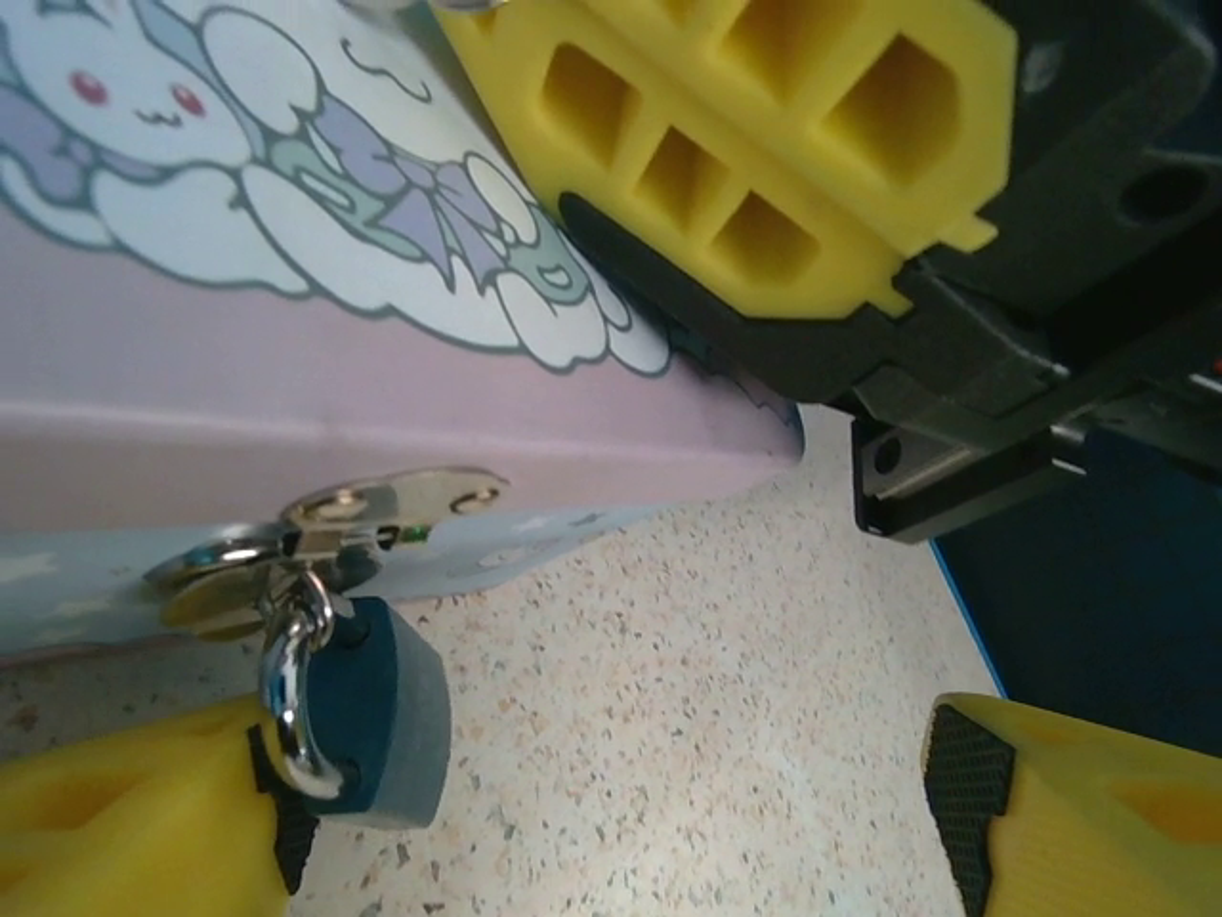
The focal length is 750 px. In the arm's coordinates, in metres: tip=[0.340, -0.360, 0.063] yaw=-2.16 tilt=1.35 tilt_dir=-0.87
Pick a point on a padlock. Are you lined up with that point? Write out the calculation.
Padlock: pixel (382, 717)
Going straight down, the gripper lands at: (365, 809)
Gap right in the picture ≈ -0.024 m (measured parallel to the ground, though from here the point appears right of the landing spot)
Gap up in the picture ≈ -0.003 m
Picture right, in the arm's axes = (cos(yaw), sin(yaw)) = (cos(-2.16), sin(-2.16)) = (-0.556, -0.831)
Picture up, in the arm's axes = (-sin(yaw), cos(yaw)) = (0.831, -0.556)
Move = gap right × picture right + gap up × picture up = -0.024 × (-0.556, -0.831) + (-0.003) × (0.831, -0.556) = (0.011, 0.022) m
Target = tip + move = (0.340, -0.360) + (0.011, 0.022) = (0.351, -0.338) m
Distance to move = √(0.011² + 0.022²) = 0.025 m
Lined up (within 0.02 m)? 0.025 ≥ 0.02, so no
